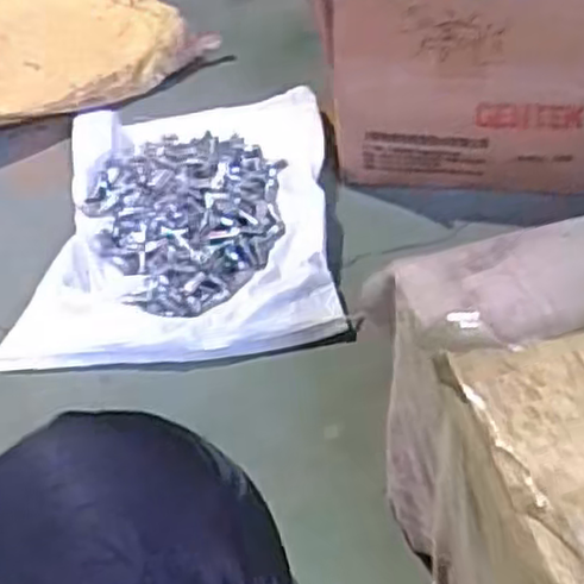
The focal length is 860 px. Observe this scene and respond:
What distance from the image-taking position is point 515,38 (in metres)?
1.01

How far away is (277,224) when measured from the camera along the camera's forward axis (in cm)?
111.5

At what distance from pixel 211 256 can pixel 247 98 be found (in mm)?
416

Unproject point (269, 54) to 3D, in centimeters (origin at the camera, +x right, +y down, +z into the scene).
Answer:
(-3.9, -41.1, 149.3)

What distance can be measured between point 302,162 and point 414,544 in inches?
25.90

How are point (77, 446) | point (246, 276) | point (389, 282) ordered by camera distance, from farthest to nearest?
point (246, 276)
point (389, 282)
point (77, 446)

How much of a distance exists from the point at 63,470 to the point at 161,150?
1.02 metres

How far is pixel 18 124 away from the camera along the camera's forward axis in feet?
4.54

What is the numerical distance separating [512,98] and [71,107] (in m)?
0.73

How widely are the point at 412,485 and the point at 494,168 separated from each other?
568 millimetres

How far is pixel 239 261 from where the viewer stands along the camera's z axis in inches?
41.41

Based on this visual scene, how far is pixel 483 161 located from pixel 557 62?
0.507 feet

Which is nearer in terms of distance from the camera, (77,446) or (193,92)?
(77,446)

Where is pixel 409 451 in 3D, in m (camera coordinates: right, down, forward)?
(0.089, 0.120, 0.650)

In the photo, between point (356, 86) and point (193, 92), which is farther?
point (193, 92)

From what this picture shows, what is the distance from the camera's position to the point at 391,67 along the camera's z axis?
1060 millimetres

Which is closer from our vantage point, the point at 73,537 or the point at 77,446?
the point at 73,537

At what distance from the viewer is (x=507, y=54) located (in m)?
1.02

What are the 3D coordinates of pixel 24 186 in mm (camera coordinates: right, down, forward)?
(-386, -153, 1269)

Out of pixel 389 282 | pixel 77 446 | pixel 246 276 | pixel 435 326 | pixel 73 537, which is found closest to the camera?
pixel 73 537

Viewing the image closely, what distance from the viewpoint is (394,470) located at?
0.68 metres

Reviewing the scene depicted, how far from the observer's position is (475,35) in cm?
101.0

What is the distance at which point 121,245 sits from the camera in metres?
1.11
